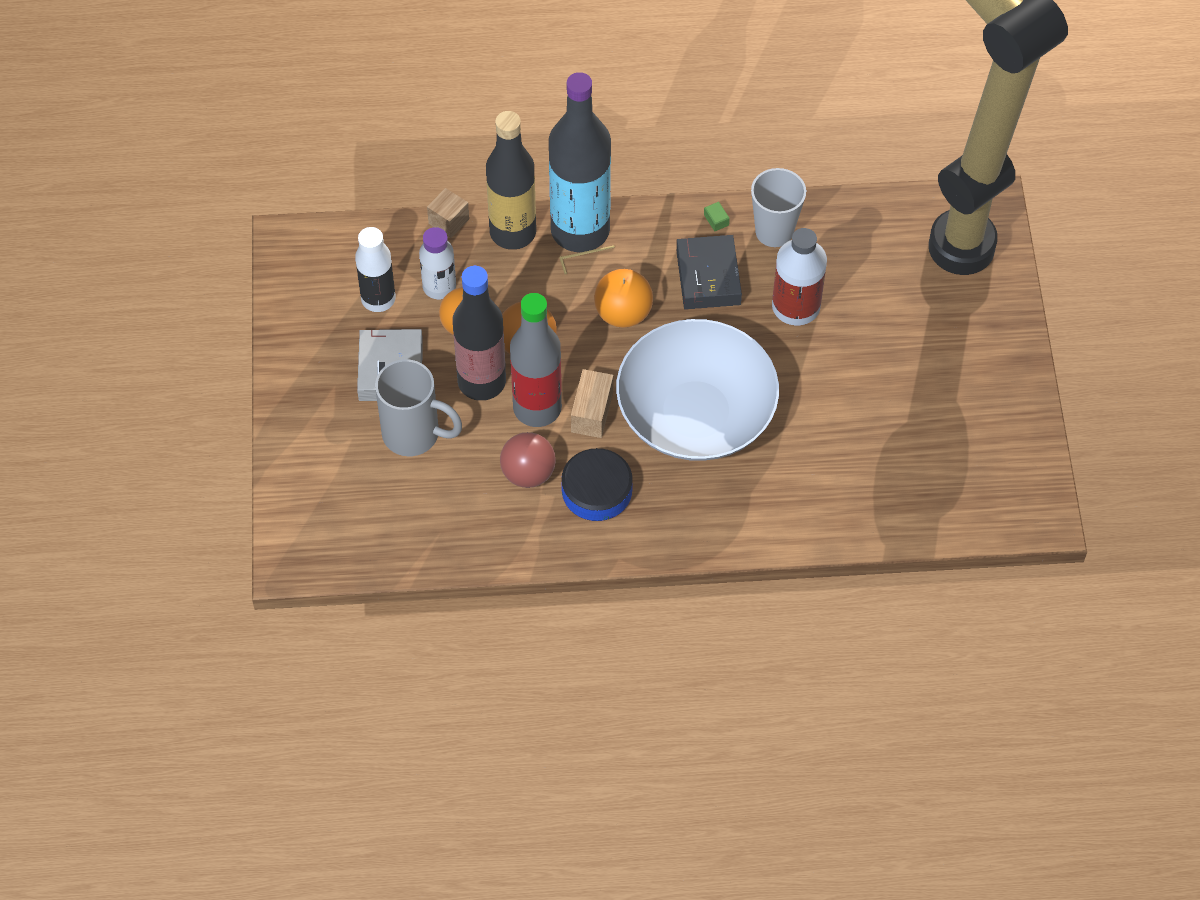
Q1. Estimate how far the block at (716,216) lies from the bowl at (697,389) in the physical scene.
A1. Around 0.8 ft

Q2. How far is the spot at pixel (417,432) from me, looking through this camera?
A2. Around 10.4 ft

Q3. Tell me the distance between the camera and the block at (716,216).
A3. Around 11.0 ft

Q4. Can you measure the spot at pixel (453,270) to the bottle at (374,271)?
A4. Around 0.4 ft

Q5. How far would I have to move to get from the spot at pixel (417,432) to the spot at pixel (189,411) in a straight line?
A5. Around 3.3 ft

